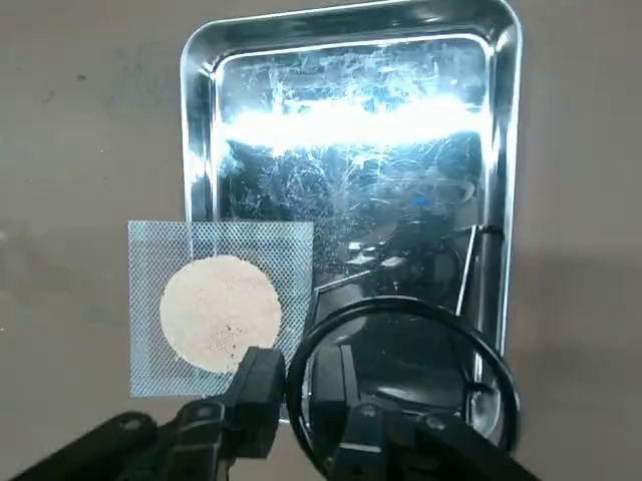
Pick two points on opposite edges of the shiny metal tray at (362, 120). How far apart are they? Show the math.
Real size: about 20.4 cm
Edges: (184, 159), (514, 176)
Size in pixels = sqrt((514 - 184)^2 + (176 - 159)^2) = 330 px
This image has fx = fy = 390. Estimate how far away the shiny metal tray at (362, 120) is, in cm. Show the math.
Depth = focal length * real size / size in pixels = 390 * 20.4 / 330 = 24.1 cm
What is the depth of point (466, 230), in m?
0.237
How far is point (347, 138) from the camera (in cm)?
24.9
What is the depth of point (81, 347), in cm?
33.0
